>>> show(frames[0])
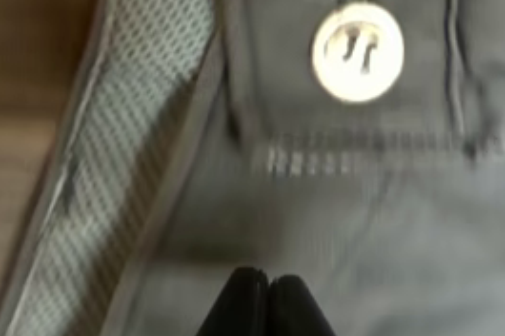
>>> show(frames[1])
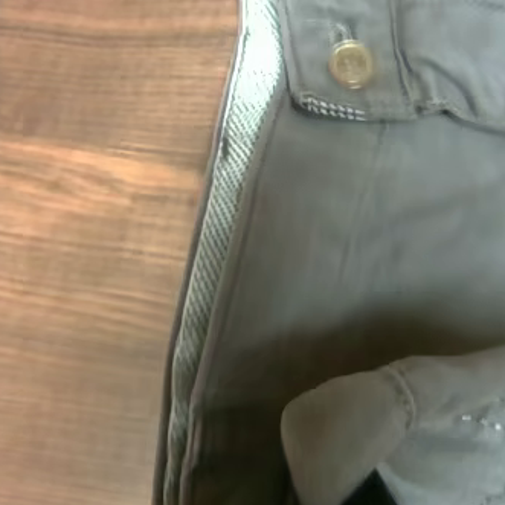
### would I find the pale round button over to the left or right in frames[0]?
Right.

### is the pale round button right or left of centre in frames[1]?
Right.

